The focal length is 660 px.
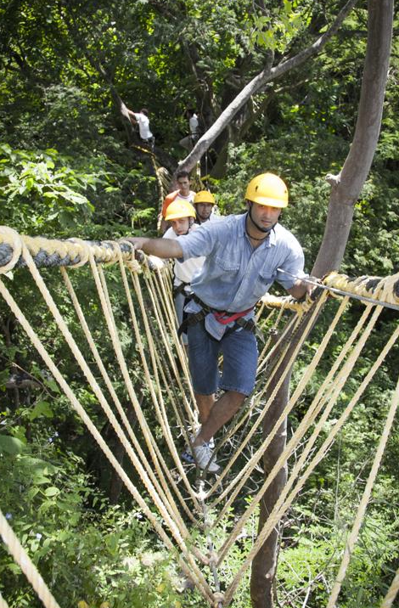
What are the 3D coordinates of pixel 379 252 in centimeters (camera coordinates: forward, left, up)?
(685, -190, 54)

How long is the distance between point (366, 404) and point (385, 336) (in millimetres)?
1012

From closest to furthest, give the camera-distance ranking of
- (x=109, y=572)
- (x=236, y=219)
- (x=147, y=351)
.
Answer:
(x=109, y=572), (x=236, y=219), (x=147, y=351)

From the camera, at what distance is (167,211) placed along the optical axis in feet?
12.2

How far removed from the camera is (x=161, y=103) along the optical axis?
9.74m

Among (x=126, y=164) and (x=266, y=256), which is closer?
(x=266, y=256)

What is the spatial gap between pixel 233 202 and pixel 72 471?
424 centimetres

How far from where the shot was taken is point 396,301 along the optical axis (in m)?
1.44

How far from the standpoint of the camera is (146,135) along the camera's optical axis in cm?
833

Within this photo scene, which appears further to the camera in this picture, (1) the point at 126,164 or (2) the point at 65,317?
(1) the point at 126,164

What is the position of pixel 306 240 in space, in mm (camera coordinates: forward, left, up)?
(6222, -1016, 604)

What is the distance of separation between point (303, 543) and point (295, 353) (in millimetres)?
2394

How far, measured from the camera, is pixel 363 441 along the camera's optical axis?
5574 millimetres

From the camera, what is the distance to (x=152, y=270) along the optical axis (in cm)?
293

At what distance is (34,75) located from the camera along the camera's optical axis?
7.74 m

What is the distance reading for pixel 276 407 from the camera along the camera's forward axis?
3187 mm

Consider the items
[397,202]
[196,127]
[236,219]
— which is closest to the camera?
[236,219]

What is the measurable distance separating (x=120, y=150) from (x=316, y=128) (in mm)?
2325

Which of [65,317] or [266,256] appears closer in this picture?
[266,256]

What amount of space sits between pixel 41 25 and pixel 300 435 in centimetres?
680

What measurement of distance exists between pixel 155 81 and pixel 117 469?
8.35 meters

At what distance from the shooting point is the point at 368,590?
2821mm

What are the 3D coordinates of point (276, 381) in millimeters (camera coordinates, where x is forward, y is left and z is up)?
(3074, -359, -361)
